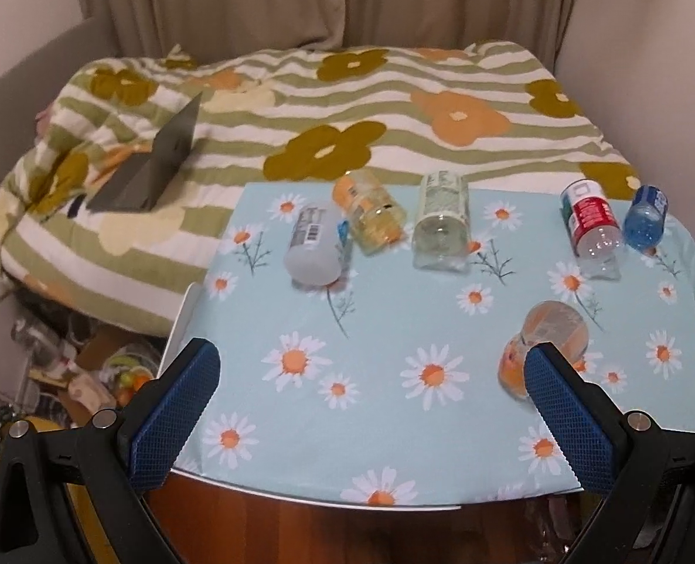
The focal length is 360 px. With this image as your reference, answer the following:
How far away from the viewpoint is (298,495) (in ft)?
0.89

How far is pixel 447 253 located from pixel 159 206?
0.70 m

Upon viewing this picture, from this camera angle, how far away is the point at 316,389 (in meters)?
0.33

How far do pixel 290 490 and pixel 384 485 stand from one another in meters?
0.08

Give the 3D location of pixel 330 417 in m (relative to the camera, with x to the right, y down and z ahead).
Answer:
(-0.017, 0.125, 0.315)

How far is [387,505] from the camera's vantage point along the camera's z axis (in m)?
0.26

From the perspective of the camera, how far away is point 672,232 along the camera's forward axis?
1.286ft

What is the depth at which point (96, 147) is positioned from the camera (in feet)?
2.83

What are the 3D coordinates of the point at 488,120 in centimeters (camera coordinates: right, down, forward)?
(39.8, -45.2, 89.4)

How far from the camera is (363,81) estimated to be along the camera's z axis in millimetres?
1023

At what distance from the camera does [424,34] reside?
127.8cm

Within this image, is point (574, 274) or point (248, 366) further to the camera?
point (574, 274)

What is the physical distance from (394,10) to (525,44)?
0.62 meters

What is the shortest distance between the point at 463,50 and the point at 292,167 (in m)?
1.15

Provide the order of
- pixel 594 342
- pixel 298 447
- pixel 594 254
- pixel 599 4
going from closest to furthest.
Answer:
pixel 298 447
pixel 594 342
pixel 594 254
pixel 599 4

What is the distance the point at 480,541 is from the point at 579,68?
1.70 metres

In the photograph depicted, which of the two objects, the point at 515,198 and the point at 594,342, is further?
the point at 515,198

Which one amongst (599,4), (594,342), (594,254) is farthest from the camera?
(599,4)

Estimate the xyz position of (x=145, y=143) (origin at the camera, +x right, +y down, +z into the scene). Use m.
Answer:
(-0.651, -0.415, 0.951)

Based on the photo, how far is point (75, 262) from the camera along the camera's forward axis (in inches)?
28.47

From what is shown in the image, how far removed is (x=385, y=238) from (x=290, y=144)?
59.2 centimetres

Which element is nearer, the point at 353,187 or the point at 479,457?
the point at 479,457

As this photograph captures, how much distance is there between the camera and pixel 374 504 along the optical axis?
0.863 ft
